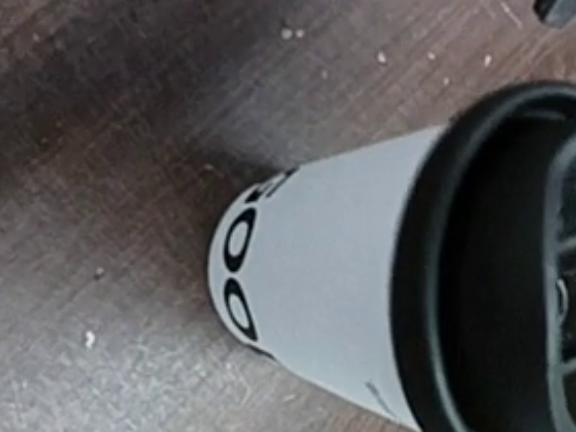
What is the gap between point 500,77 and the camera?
0.30m

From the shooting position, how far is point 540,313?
4.35 inches

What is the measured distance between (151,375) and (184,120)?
0.261 ft

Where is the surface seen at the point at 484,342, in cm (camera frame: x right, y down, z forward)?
(3.4, 2.3, 11.7)

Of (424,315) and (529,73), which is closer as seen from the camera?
(424,315)

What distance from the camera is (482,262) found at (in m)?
0.12

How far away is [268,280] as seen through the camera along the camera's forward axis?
180 mm

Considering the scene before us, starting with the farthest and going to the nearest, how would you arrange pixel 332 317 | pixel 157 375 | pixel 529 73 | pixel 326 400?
pixel 529 73 → pixel 326 400 → pixel 157 375 → pixel 332 317

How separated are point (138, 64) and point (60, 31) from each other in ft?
0.09

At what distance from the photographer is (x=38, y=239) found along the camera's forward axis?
190mm

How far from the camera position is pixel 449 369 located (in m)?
0.12

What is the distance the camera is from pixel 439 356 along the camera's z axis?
0.389 feet

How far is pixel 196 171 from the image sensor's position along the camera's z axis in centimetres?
21.8

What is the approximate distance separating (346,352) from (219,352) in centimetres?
8.4

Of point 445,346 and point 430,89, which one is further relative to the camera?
point 430,89

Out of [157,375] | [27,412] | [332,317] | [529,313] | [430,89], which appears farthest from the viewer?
[430,89]

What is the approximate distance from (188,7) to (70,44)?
0.138ft

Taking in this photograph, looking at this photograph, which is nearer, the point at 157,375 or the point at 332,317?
the point at 332,317

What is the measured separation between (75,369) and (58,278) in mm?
27

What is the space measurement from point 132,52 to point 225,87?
0.110 ft

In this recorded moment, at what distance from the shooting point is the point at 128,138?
205 millimetres

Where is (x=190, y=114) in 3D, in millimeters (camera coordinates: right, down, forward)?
(-31, -32, 217)

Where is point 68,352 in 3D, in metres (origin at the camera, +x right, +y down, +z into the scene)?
(-0.064, 0.040, 0.195)
